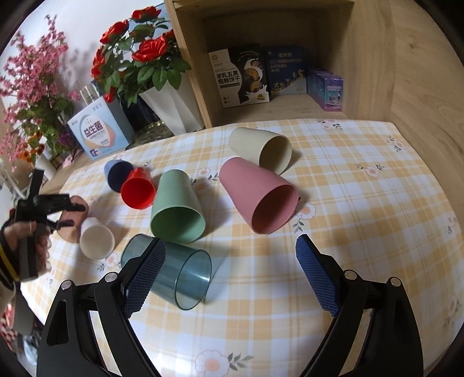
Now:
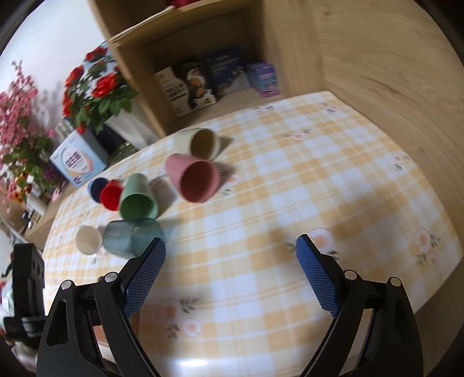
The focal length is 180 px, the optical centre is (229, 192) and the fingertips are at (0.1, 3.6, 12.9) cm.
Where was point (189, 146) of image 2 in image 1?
[260, 153]
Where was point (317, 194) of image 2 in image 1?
[392, 249]
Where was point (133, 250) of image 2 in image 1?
[175, 286]
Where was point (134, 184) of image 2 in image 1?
[177, 188]
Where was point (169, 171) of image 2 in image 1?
[226, 179]
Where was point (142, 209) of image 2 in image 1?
[179, 222]
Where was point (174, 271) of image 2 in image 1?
[222, 319]
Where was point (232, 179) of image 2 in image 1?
[306, 209]
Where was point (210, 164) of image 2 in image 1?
[294, 189]
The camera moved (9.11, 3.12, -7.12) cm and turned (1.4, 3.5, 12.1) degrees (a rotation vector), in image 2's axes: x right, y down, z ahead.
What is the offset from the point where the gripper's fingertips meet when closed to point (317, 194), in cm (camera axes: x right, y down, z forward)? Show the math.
In image 1: (392, 249)
Lens distortion: too large to triangulate
Depth by eye ~ 23.9 cm
Right of the camera ~ 12.8 cm
Down from the camera ~ 0.2 cm
From the fingertips = (right, down, depth) - fingertips = (12.8, 0.2, 23.9) - (0.1, 3.6, 12.9) = (12.7, -3.4, 11.0) cm
Between the fingers? no
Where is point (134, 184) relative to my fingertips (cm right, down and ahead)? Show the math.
In image 1: (177, 188)
Lens distortion: too large to triangulate
Depth by eye ~ 29.2 cm
Right of the camera ~ -17.1 cm
Down from the camera ~ -1.5 cm
From the fingertips = (right, down, depth) - fingertips = (-17.1, -1.5, 29.2) - (0.1, 3.6, 12.9) = (-17.2, -5.1, 16.3) cm
Between the fingers? no
